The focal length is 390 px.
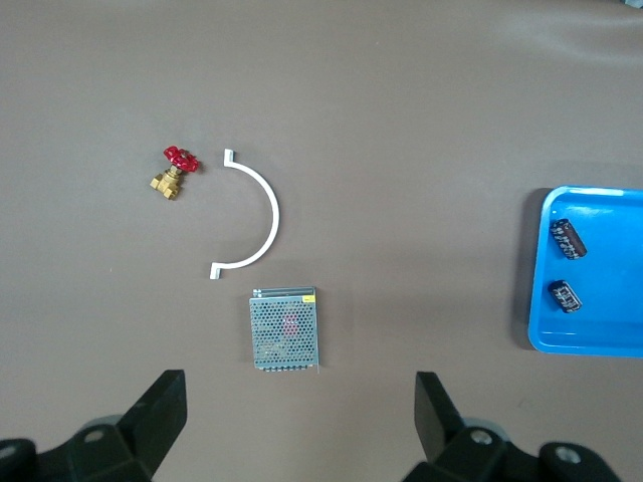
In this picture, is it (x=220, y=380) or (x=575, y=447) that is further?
(x=220, y=380)

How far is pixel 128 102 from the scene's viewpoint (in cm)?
58.9

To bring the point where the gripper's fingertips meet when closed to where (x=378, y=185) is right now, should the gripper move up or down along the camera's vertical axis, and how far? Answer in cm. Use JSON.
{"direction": "up", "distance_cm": 15.6}

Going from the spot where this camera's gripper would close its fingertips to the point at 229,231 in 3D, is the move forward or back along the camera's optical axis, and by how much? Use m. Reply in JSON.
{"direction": "forward", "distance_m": 0.447}

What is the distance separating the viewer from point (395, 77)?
59.6cm

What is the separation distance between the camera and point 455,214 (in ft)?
2.028

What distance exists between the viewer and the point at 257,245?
61.4 centimetres

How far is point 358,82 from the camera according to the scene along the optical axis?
59.5cm

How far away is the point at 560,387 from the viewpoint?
25.58 inches

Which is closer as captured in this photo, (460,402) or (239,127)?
(239,127)

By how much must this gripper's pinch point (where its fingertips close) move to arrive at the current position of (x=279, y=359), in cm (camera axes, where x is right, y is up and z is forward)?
(-5.8, -11.4, 43.2)

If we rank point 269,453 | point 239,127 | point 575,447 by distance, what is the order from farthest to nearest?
point 269,453 > point 239,127 > point 575,447

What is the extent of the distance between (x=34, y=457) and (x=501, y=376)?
2.225 feet

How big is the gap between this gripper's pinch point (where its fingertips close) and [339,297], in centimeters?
46.3

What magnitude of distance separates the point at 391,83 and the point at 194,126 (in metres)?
0.309

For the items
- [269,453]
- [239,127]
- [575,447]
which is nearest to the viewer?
[575,447]

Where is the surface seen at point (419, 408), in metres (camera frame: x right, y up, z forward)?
(0.034, -0.059, 0.141)

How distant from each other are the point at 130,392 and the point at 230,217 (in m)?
0.331

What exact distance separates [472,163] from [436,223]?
110mm

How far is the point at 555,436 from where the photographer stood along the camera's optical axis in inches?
25.88

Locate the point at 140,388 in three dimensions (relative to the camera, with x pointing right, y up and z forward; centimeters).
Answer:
(-30.1, -23.3, 63.0)

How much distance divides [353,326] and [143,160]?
0.420 m

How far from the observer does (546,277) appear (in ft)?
2.068

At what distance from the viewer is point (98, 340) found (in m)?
0.621

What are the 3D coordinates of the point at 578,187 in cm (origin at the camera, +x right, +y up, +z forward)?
(38.9, 8.9, 59.3)

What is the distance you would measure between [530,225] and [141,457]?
0.646 m
